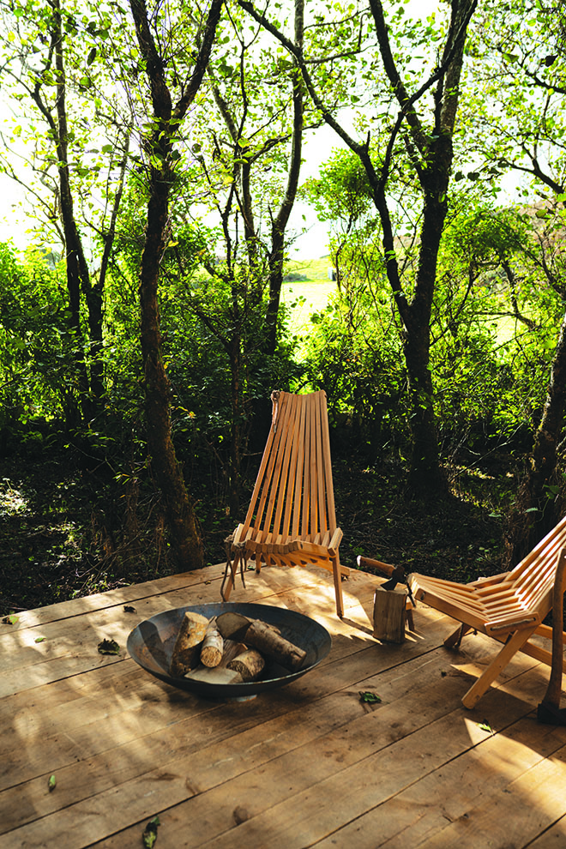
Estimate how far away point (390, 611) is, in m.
2.594
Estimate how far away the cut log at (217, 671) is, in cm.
207.0
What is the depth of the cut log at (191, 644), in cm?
210.9
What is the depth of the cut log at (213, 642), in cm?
211.5
